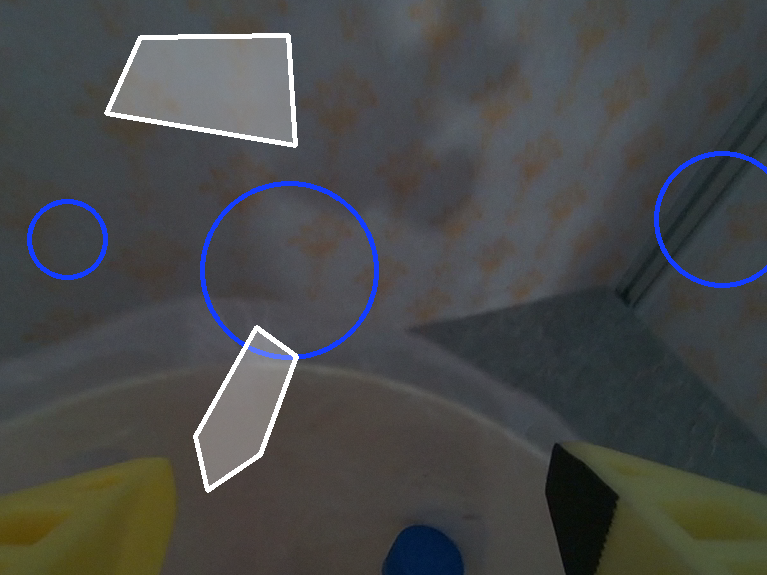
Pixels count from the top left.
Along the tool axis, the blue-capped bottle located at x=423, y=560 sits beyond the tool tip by 6 cm.
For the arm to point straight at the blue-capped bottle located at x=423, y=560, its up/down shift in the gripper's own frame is 11 cm down.
